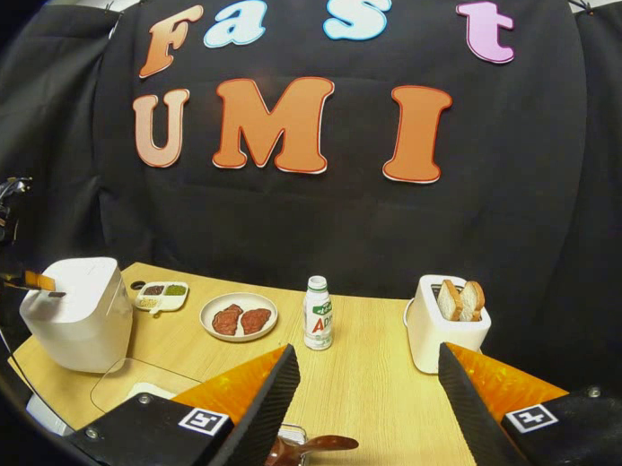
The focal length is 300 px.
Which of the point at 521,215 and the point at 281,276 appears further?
the point at 281,276

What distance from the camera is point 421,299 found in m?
0.527

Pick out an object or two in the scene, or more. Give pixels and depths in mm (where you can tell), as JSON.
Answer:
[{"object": "toaster", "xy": [444, 323], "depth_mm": 418}, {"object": "small clear holder", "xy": [288, 460]}, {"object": "bottle", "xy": [317, 324], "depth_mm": 550}]

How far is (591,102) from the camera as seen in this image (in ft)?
1.444

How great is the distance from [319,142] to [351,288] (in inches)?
19.51

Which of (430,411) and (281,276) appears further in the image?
(281,276)

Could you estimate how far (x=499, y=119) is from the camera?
1.884 ft

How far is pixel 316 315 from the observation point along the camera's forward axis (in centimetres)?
54.3

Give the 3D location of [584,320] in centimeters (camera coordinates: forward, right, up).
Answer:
(46.3, 70.3, -28.4)

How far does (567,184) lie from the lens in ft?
1.859

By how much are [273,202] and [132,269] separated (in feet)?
2.185

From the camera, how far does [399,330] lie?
633 mm

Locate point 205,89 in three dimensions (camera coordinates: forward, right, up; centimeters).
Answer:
(73.2, -34.3, 48.3)

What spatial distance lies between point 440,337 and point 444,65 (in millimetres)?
722

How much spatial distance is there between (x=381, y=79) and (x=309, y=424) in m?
0.861

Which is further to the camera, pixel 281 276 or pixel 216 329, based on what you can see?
pixel 281 276

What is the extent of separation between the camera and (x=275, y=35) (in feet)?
2.062

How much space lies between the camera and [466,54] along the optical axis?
0.529 meters
